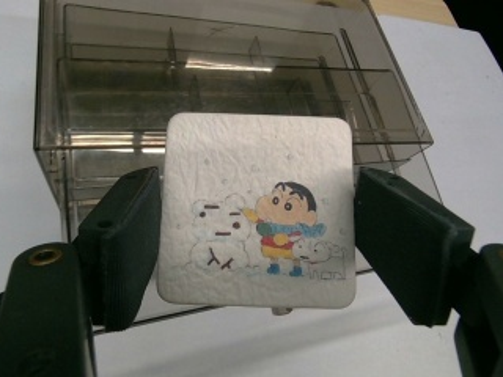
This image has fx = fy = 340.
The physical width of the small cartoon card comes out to 5 cm.
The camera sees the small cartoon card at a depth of 9 cm.
